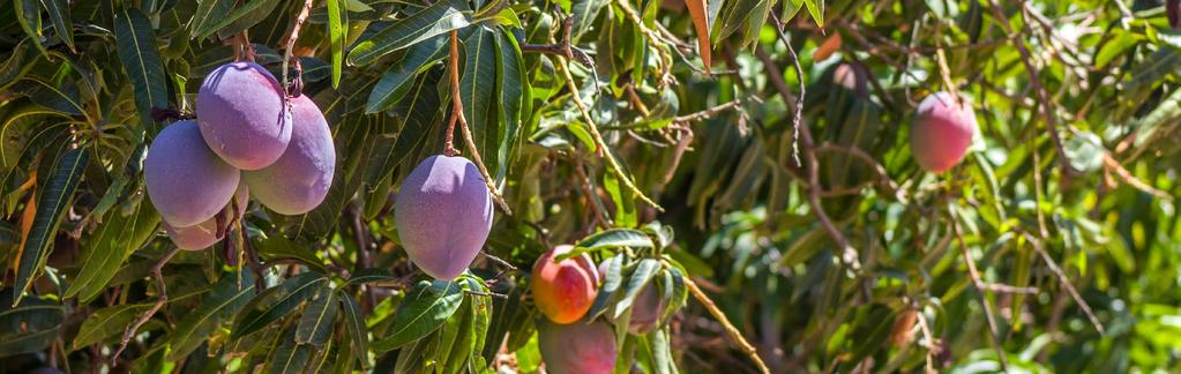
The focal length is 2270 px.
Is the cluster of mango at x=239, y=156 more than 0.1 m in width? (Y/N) Y
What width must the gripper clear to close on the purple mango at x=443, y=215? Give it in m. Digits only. 0.08
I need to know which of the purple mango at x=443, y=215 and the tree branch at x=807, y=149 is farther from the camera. tree branch
